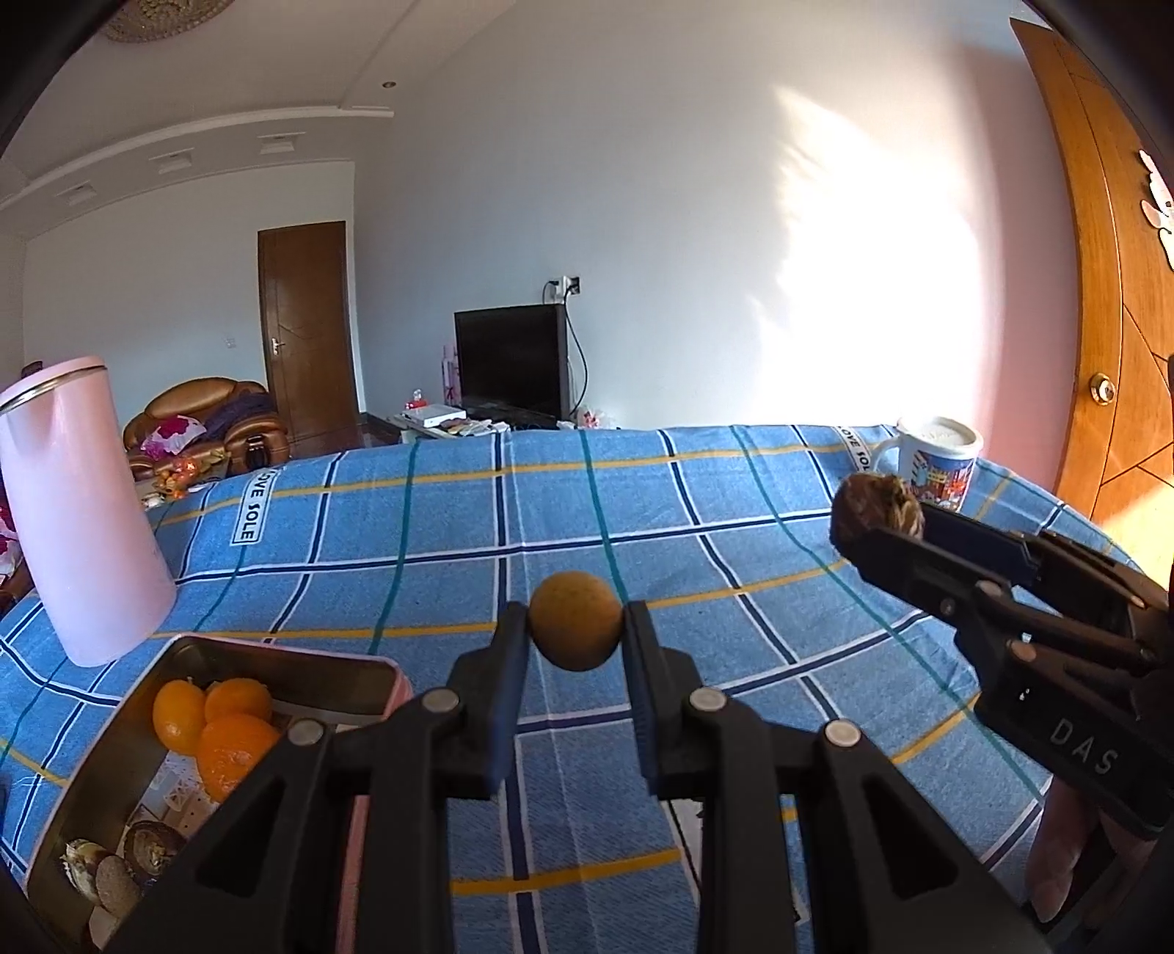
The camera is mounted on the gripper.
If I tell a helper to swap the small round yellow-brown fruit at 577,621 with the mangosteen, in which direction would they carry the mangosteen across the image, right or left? Left
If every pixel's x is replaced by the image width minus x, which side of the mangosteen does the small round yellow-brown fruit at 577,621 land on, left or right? Right
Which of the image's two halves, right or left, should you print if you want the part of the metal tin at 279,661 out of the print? Right
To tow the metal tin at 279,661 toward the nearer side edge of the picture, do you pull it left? Yes
